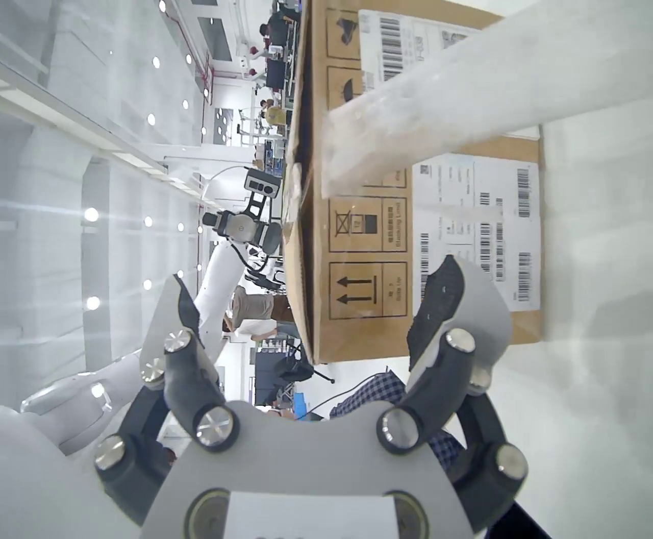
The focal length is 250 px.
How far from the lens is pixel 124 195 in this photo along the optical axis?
4328mm

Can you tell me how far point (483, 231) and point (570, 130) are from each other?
0.254ft

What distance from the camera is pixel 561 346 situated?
0.138 m

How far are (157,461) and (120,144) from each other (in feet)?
16.617

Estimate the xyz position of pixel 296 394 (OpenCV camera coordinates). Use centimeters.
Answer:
(-36.1, 253.1, 444.4)

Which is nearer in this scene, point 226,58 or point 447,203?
point 447,203

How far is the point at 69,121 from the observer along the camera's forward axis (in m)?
2.908

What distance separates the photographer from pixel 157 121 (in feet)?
15.505

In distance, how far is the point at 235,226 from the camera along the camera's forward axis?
454 mm

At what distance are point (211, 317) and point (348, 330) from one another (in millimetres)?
526

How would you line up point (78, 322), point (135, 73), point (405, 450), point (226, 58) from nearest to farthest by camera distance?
point (405, 450), point (78, 322), point (135, 73), point (226, 58)

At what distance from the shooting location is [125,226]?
14.438 ft

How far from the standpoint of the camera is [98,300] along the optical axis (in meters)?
3.874

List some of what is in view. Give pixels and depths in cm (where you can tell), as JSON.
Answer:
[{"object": "box", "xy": [357, 230], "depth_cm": 14.2}, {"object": "translucent tape strip", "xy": [459, 87]}]

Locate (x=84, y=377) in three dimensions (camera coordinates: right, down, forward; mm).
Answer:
(-452, 235, 448)

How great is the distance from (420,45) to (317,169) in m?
0.114

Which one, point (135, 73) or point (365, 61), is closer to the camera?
point (365, 61)

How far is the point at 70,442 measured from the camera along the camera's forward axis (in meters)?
0.380
